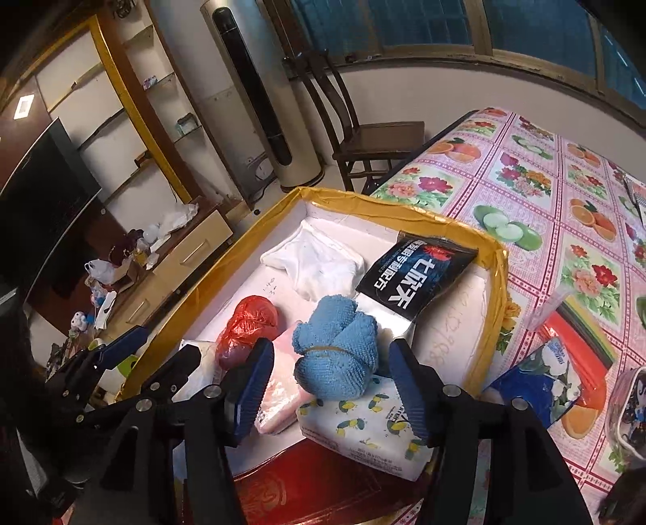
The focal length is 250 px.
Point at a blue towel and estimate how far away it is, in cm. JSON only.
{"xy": [339, 372], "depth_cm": 11.5}
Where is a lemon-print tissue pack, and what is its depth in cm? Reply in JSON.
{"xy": [368, 429], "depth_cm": 10.0}
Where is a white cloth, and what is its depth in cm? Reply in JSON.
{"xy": [321, 267], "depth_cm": 20.9}
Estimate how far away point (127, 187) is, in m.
1.247
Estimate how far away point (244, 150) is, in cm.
175.9
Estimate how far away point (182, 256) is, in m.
1.389
